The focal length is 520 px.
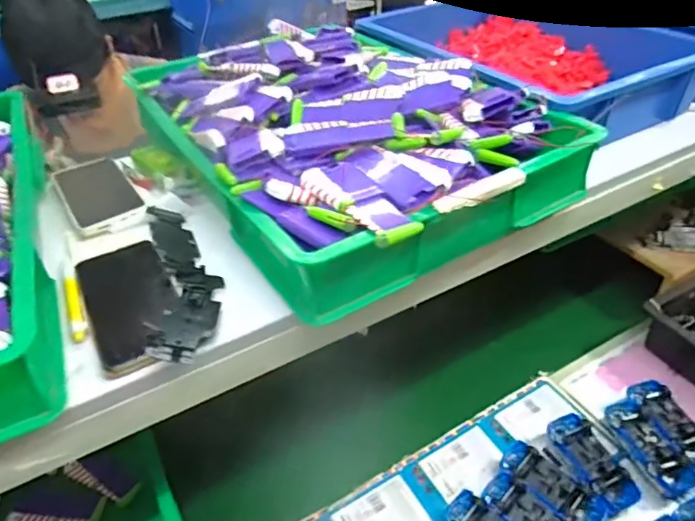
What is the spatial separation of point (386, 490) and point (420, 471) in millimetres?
54

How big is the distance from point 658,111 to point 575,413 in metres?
0.433

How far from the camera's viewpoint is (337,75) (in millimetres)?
574

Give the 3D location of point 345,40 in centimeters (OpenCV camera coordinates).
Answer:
(-0.2, -29.7, 69.8)

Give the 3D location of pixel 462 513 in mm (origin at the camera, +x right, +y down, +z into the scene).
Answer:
(140, 308, 630)

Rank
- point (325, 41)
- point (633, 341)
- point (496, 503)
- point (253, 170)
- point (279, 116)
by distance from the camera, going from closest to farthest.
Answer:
point (253, 170), point (279, 116), point (496, 503), point (325, 41), point (633, 341)

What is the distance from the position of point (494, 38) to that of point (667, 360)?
1.968 feet

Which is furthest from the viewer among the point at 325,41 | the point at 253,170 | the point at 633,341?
the point at 633,341

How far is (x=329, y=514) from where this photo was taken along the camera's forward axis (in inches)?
26.31

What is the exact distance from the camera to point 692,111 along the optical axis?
73.8cm

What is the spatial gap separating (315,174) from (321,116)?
0.112m

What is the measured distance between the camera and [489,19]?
3.118ft

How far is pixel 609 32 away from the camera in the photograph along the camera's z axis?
832mm

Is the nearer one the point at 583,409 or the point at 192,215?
the point at 192,215

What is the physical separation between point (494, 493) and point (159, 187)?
22.11 inches

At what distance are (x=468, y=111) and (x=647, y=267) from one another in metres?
0.543

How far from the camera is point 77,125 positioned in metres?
1.119

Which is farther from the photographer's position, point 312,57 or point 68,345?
point 312,57

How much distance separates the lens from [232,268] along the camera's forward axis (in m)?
0.519

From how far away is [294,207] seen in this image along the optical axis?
445mm

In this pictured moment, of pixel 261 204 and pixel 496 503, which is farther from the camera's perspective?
pixel 496 503

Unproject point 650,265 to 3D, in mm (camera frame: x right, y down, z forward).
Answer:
(516, 8, 881)

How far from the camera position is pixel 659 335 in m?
0.815
